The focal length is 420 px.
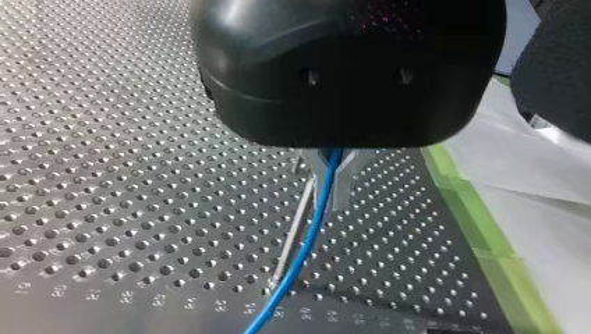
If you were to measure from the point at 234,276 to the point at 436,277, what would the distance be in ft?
0.573

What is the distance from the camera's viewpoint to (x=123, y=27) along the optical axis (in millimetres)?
587

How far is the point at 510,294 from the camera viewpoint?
37.3cm

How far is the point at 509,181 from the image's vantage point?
0.545 meters

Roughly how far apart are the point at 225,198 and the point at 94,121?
0.502 feet

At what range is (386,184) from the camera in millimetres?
457

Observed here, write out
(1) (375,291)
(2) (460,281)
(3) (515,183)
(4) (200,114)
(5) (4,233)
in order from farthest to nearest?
1. (3) (515,183)
2. (4) (200,114)
3. (2) (460,281)
4. (1) (375,291)
5. (5) (4,233)

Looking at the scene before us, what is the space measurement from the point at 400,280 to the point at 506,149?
39.8cm

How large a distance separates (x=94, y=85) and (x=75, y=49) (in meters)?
0.089

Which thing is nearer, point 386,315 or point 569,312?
point 386,315

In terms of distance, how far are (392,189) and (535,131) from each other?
0.493 m

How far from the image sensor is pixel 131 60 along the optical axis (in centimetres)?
52.0

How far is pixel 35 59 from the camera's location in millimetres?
463

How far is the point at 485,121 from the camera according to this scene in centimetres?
71.5

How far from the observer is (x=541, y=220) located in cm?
48.9

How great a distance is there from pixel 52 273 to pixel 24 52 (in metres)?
0.316

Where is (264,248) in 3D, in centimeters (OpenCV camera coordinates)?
(-2.9, 5.5, 33.8)

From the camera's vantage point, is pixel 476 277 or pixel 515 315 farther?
pixel 476 277

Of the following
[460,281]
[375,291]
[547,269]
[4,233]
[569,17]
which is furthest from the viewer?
[569,17]

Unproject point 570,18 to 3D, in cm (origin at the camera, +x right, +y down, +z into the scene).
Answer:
(48.4, -29.0, 75.7)

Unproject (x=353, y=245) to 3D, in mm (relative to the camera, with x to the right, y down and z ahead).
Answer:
(47, 58, 372)

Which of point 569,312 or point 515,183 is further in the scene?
point 515,183

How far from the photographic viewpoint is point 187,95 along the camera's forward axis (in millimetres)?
491
